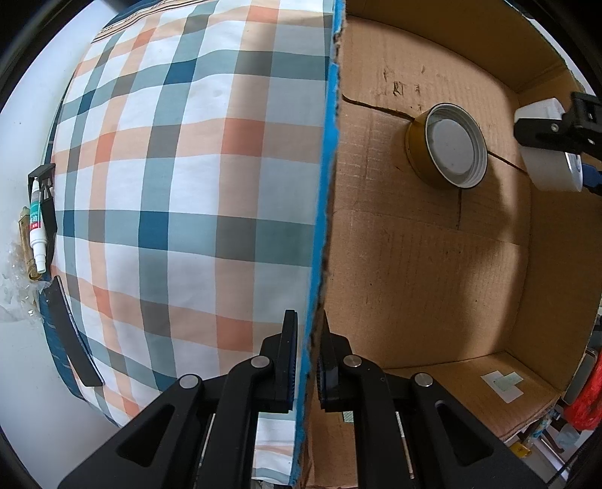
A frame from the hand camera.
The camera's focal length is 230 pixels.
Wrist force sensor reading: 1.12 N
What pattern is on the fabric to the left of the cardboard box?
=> A plaid check pattern
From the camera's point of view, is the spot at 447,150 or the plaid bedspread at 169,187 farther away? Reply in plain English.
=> Between the plaid bedspread at 169,187 and the spot at 447,150, the more distant from the lens is the plaid bedspread.
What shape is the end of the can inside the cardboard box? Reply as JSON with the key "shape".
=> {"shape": "round"}
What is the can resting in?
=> The can is resting inside an open cardboard box.
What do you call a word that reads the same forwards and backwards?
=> A palindrome
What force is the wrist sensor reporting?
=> 1.12 N
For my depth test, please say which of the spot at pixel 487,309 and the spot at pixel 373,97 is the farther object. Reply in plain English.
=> Looking at the spot at pixel 487,309 and the spot at pixel 373,97, the one further back is the spot at pixel 487,309.
